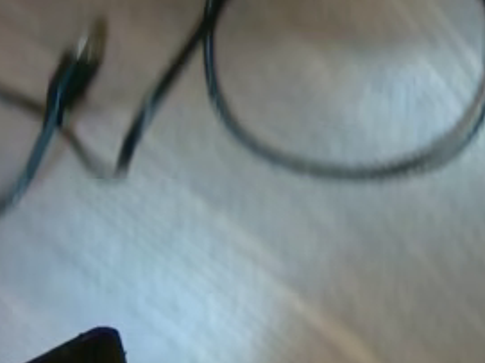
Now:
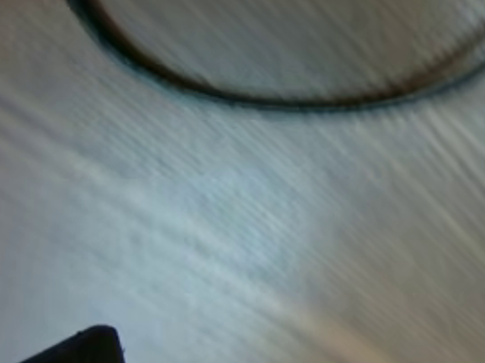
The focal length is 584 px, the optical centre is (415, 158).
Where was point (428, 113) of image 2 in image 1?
[412, 184]
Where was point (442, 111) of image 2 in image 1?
[421, 183]
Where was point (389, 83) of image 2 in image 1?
[389, 162]
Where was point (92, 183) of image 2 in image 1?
[194, 211]
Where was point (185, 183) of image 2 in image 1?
[254, 216]
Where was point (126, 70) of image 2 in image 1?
[234, 143]
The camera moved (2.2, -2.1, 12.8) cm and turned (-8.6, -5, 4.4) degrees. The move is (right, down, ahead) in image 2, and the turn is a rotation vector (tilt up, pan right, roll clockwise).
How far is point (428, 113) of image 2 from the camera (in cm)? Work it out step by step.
Same point in image 1: (412, 184)
Lens distortion: small
Corrected for the turn = (412, 184) rotated by (8.6, 5, -4.4) degrees = (462, 94)
Parallax in x = 462 - 428 = 34 px
Pixels from centre = 462 - 415 = 47 px
Depth = (focal length · move right - pixels from centre · move ahead) / parallax = (584 · 2.2 - 47 · 12.8) / 34 = (1284.8 - 601.6) / 34 = 683.2 / 34 = 20.1 cm
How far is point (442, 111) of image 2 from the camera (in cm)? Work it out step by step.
Same point in image 1: (421, 183)
Lens distortion: small
Corrected for the turn = (421, 183) rotated by (8.6, 5, -4.4) degrees = (471, 93)
Parallax in x = 471 - 442 = 29 px
Pixels from centre = 471 - 415 = 56 px
Depth = (focal length · move right - pixels from centre · move ahead) / parallax = (584 · 2.2 - 56 · 12.8) / 29 = (1284.8 - 716.8) / 29 = 568 / 29 = 19.6 cm
